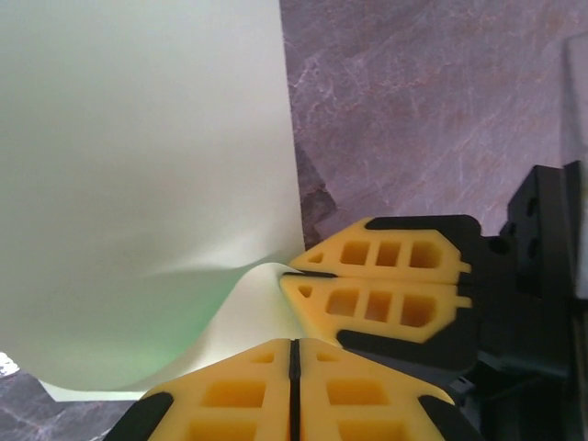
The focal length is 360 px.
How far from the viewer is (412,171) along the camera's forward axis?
0.194 m

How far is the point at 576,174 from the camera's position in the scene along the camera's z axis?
0.372 feet

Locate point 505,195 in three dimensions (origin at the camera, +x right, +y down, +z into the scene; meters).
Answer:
(0.195, -0.024, 0.324)

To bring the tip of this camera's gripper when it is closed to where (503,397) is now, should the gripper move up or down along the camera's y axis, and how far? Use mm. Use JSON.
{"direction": "down", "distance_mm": 19}

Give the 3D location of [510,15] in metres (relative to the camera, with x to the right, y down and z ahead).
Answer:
(0.140, -0.131, 0.227)

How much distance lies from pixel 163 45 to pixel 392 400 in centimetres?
9.4

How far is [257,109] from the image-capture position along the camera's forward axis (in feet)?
0.376

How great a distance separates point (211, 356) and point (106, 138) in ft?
0.269

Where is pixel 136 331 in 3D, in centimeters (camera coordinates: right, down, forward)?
(-4.5, 3.2, 10.6)

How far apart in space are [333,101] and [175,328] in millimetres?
99

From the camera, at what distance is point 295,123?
5.01 inches

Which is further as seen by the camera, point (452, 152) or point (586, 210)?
point (452, 152)

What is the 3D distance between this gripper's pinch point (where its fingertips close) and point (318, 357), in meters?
0.016

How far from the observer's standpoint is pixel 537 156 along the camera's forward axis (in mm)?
364

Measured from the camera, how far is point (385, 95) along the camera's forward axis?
0.521 ft

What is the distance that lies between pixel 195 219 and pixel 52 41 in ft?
0.180

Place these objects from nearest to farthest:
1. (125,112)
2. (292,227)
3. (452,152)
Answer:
(125,112) → (292,227) → (452,152)

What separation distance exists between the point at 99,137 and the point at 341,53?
3.57 inches

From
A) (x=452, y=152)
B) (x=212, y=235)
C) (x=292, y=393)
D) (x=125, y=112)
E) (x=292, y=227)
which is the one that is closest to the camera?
(x=292, y=393)

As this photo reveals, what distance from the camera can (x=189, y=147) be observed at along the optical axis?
0.336 ft

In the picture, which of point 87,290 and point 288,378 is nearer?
point 288,378

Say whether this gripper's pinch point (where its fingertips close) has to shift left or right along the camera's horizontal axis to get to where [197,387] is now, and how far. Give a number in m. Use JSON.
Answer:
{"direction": "left", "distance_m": 0.018}

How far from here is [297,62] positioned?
0.120 metres

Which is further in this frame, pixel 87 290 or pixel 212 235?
pixel 212 235

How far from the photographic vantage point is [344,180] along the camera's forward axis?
156 millimetres

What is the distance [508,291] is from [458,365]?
0.027m

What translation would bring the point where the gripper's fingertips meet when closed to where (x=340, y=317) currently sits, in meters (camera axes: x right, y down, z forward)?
(0.015, -0.004, 0.023)
